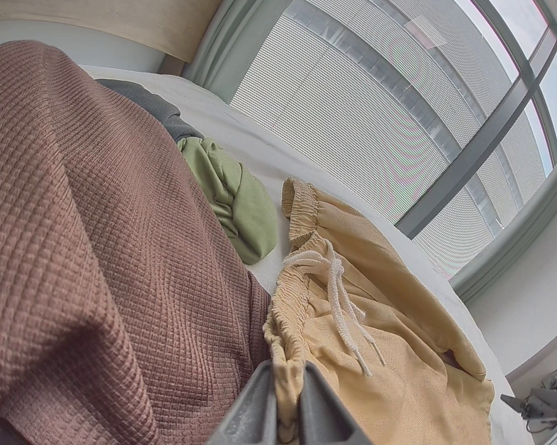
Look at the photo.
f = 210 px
Prompt: So how far away from us is pixel 177,221 in this picture? Use inches. Format: JSON
Response: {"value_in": 4.1}

Prompt: Looking at this photo, what's the depth of pixel 263,272? Use inches. Format: JSON
Response: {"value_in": 6.5}

Prompt: What distance is pixel 334,279 from the camera at? Use inches. Format: JSON
Response: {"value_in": 6.0}

Prompt: the camera and pixel 465,303 less than 32 inches apart? Format: JSON
Response: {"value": false}

Prompt: Is pixel 379,423 nearer than 9 inches to the camera or not? Format: JSON
Response: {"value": true}

Prompt: Depth-wise, pixel 461,366 or pixel 418,388: which comes first? Format: JSON
Response: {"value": "pixel 418,388"}

Prompt: Distance, pixel 263,272 to pixel 418,388? Use inches. Format: JSON
Response: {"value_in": 7.1}

